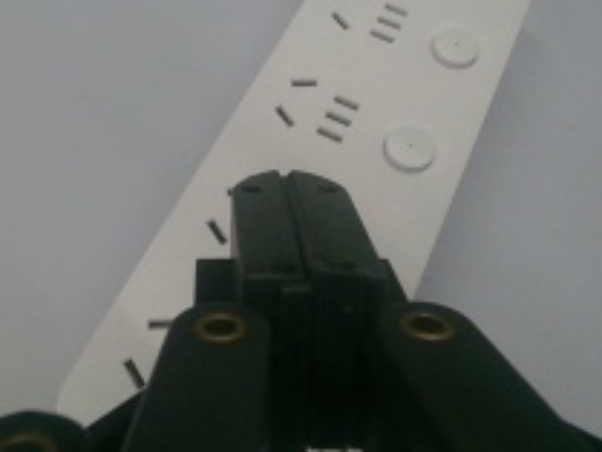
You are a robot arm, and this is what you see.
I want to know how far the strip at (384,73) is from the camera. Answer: 19.4 cm
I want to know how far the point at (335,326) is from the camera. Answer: 8.2 cm
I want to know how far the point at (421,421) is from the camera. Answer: 6.4 cm
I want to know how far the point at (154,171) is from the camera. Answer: 20.4 cm
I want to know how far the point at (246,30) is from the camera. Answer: 23.3 cm
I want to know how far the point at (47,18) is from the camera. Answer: 22.3 cm
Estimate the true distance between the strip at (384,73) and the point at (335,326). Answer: 12.8 cm
